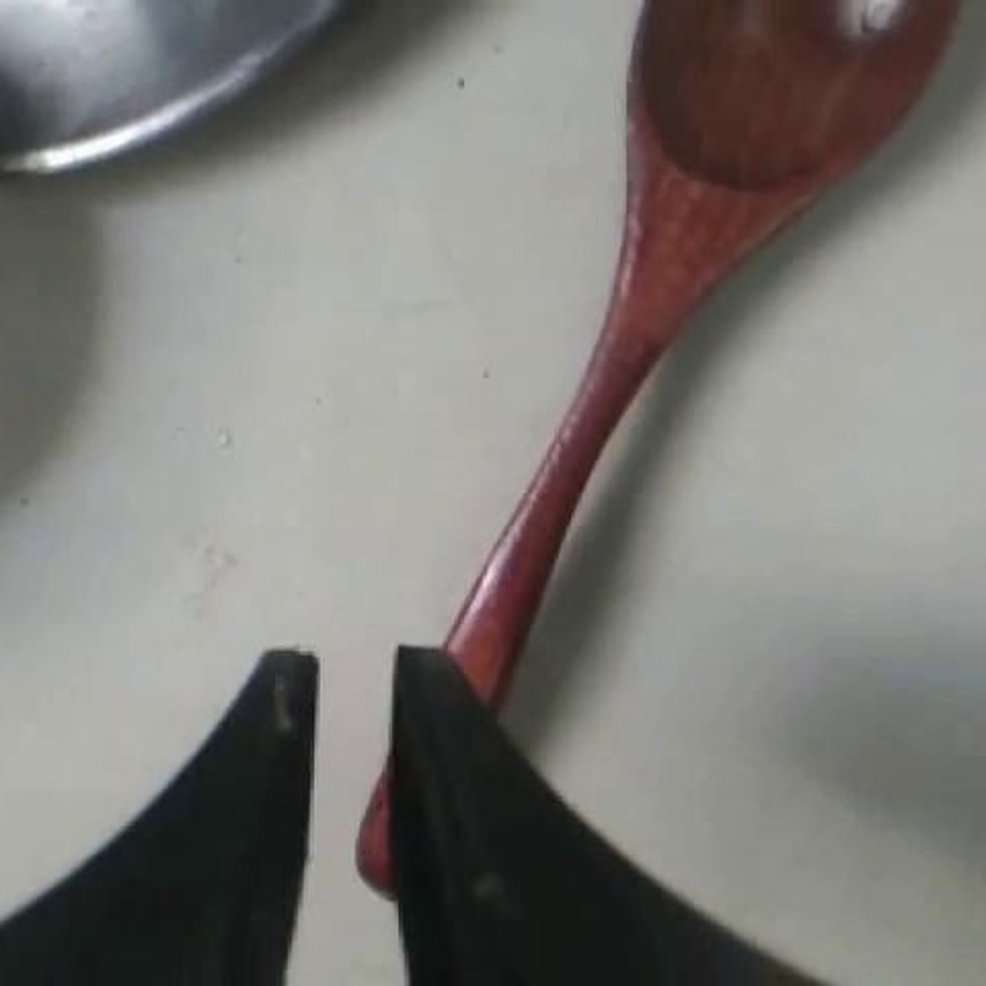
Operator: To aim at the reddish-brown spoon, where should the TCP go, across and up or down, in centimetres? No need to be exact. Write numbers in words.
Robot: five centimetres right, then seven centimetres up
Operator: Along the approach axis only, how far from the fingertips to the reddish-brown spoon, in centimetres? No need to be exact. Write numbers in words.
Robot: four centimetres
